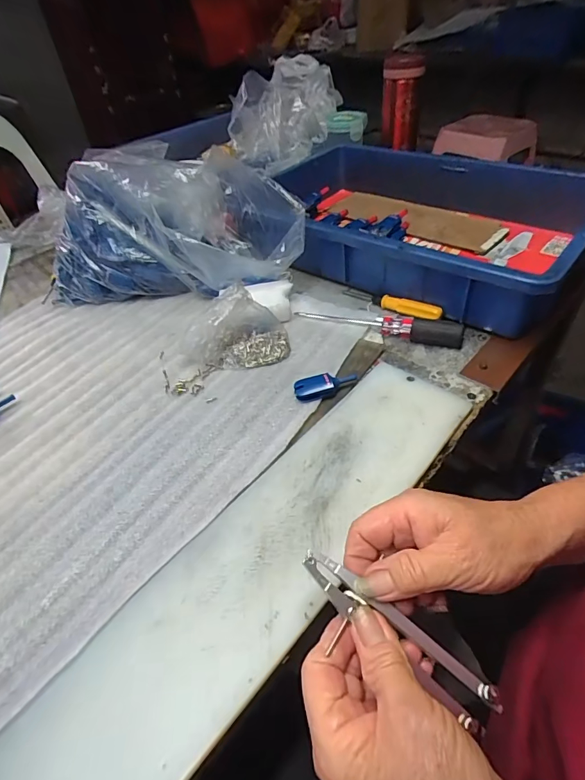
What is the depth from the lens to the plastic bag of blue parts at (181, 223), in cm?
50.7
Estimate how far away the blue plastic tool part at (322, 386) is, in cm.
38.4
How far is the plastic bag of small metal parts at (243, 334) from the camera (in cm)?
41.2
